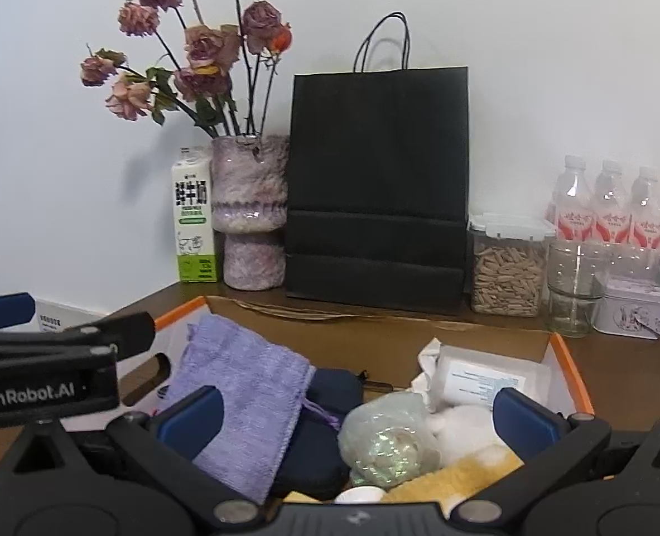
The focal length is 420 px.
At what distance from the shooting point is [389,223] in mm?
549

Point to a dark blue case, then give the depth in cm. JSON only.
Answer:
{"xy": [311, 452], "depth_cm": 24.3}

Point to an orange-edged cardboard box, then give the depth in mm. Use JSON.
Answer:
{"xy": [571, 369], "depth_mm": 241}

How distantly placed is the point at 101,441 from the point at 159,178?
823 mm

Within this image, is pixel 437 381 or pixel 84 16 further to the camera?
pixel 84 16

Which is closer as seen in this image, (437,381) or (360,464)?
(360,464)

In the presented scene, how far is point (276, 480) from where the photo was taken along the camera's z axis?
0.724 ft

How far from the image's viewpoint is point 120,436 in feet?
0.247

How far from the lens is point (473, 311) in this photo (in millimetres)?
544

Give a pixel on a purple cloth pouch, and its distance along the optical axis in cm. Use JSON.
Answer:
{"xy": [242, 391], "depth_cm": 24.6}

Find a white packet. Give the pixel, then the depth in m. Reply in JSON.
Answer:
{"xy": [482, 380], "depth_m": 0.265}

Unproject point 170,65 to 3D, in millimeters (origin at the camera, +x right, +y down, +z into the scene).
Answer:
(-330, -416, 736)

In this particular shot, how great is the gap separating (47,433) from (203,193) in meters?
0.634

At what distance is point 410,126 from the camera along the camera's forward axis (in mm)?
510

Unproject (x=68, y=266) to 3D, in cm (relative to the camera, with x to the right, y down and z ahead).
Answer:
(-73.1, -1.5, 99.6)

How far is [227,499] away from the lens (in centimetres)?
5.8

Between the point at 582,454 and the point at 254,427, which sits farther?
the point at 254,427

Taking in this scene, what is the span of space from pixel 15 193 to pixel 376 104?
1.198 meters

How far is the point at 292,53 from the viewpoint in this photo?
25.49 inches

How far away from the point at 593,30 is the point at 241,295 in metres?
0.700

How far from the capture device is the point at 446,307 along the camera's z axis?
54.0 cm
